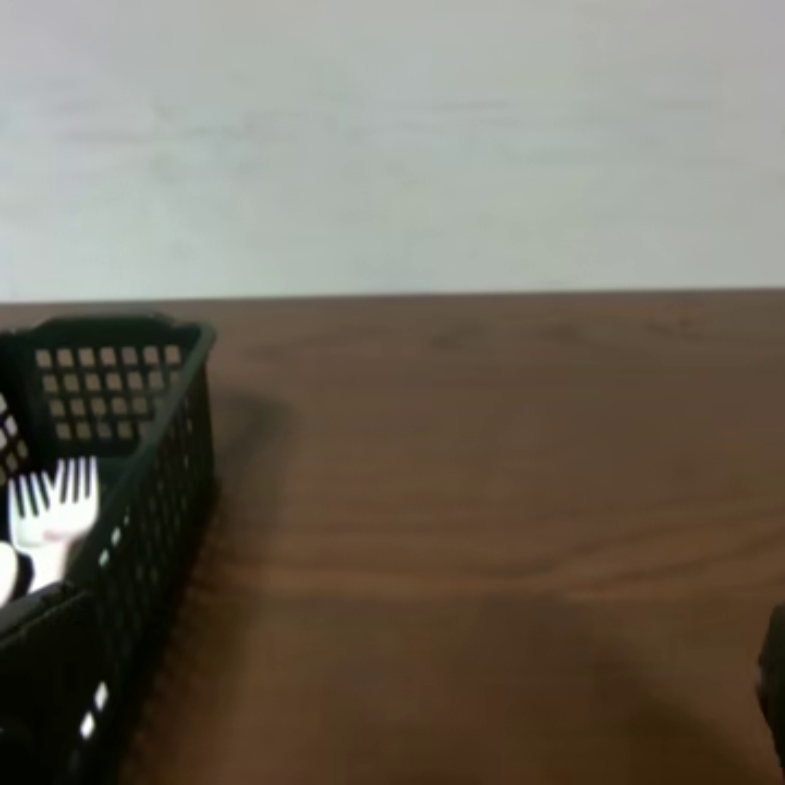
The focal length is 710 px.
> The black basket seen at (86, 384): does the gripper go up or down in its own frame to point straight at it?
down
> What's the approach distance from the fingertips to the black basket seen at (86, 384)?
0.290 metres
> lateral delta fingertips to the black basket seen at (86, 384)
0.194 metres to the left
